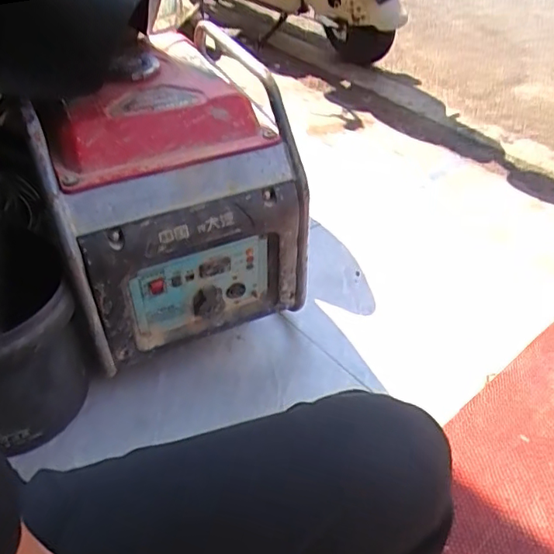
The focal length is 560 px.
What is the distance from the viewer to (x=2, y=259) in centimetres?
89.4

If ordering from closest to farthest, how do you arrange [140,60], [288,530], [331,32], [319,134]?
[288,530], [140,60], [319,134], [331,32]

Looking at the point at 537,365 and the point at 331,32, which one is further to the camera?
the point at 331,32

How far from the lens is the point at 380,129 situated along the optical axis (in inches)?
69.50

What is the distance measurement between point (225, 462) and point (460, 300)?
1355mm

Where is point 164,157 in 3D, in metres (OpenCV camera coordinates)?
(-0.173, -0.182, 0.849)

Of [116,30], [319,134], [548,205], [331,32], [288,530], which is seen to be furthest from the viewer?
[331,32]

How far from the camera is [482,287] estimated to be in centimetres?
160.3

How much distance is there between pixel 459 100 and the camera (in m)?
1.824

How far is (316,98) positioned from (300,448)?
1.740 metres

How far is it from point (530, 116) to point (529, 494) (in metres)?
1.181

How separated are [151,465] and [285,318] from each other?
0.702 m

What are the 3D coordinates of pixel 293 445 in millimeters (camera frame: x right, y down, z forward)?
(13, 128, 423)

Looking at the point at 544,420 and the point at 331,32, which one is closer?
the point at 544,420

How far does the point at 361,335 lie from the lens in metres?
1.174

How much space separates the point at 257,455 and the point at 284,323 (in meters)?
0.688

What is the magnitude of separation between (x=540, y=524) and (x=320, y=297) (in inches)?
21.67

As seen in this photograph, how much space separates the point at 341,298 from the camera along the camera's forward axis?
3.774 ft

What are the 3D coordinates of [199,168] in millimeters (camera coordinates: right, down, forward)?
(-116, -162, 833)

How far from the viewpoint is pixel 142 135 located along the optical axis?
2.803 ft

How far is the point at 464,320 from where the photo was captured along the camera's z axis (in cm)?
164.7

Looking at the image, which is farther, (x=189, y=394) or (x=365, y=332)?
(x=365, y=332)

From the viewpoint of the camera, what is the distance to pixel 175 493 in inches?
16.88
